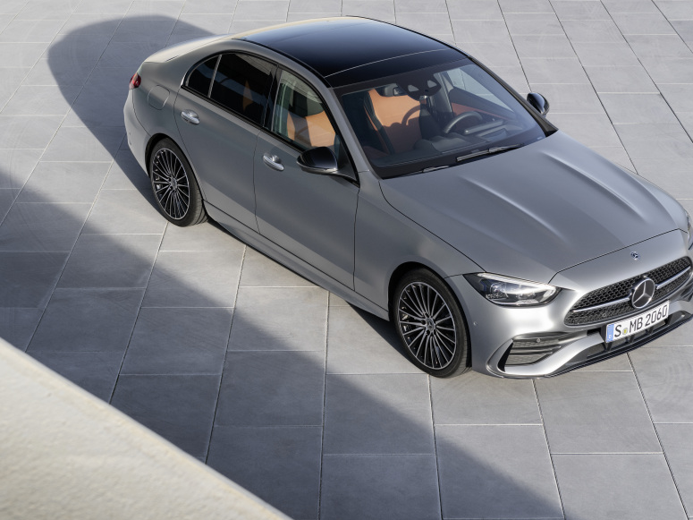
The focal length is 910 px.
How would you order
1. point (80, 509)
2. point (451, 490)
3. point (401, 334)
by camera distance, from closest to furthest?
1. point (80, 509)
2. point (451, 490)
3. point (401, 334)

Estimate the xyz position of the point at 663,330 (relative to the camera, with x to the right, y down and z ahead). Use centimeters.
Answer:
(190, 42, 538)

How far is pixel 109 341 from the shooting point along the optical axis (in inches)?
235

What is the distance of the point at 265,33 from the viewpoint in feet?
22.0

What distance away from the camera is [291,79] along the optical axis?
19.9ft

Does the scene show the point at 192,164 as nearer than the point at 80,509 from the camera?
No

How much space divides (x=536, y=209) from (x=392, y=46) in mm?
1711

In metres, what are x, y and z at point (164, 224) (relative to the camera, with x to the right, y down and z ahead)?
(-1.47, -0.29, 7.41)

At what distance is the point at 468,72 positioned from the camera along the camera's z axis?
20.6ft

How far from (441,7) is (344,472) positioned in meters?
8.70

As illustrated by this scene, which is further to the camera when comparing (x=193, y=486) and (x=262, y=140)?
(x=262, y=140)

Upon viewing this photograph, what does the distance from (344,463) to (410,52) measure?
2882 mm

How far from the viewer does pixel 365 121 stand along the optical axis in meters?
5.76

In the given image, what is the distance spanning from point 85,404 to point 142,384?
2.70m

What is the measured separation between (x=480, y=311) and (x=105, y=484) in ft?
9.15

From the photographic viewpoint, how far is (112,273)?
22.1ft

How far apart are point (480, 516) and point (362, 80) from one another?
9.35ft

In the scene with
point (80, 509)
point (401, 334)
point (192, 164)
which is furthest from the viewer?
point (192, 164)

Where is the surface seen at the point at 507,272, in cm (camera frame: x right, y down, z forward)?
(89, 7, 499)

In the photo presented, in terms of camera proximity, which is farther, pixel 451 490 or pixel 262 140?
pixel 262 140

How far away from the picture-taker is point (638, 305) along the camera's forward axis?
515 cm

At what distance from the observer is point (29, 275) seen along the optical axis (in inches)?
264

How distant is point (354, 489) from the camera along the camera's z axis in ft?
15.6
